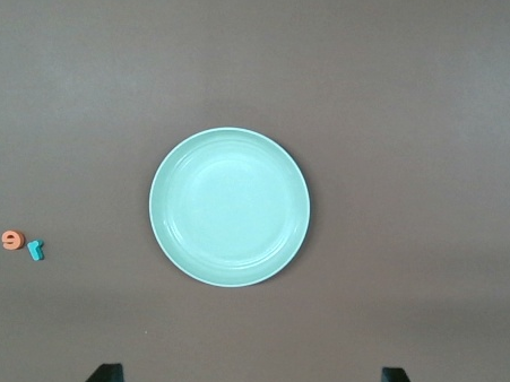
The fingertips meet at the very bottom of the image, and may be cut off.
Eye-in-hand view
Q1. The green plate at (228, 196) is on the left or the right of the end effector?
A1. left

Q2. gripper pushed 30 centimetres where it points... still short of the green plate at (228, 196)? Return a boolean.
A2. True

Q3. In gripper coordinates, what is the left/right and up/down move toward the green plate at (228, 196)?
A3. 5.7 centimetres to the left and 4.1 centimetres up

